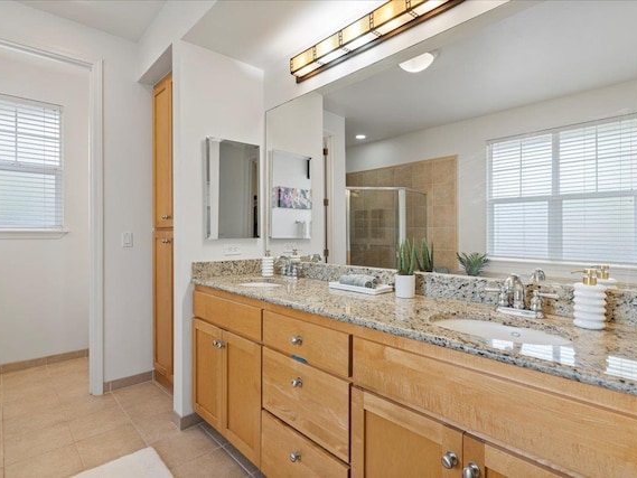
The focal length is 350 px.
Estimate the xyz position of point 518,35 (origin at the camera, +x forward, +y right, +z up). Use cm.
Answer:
(132, 74, 75)

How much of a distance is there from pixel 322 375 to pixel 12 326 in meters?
3.00

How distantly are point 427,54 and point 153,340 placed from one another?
2.68 meters

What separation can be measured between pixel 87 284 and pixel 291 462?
2.79 meters

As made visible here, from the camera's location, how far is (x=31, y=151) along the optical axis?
300cm

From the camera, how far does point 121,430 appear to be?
2046 millimetres

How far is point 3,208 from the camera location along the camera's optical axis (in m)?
2.85

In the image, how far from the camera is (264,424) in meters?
1.52

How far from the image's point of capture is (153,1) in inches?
87.6

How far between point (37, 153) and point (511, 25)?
11.7 ft

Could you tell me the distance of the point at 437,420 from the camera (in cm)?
94

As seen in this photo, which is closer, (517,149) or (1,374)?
(517,149)

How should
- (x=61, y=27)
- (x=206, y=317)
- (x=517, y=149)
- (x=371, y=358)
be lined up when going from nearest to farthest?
(x=371, y=358) → (x=517, y=149) → (x=206, y=317) → (x=61, y=27)

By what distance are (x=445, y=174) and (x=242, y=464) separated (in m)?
1.70

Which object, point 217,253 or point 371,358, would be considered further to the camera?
point 217,253

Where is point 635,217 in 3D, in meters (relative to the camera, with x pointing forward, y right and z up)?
(1.12, 0.98, 0.07)

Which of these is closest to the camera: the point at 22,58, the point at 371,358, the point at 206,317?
the point at 371,358

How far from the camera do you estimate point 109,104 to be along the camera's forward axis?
2.59 meters

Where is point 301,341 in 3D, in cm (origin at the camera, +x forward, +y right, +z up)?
(134, -6, -39)

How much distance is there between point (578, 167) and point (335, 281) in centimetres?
120

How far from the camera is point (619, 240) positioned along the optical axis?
1149 millimetres

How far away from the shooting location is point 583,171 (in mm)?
1209
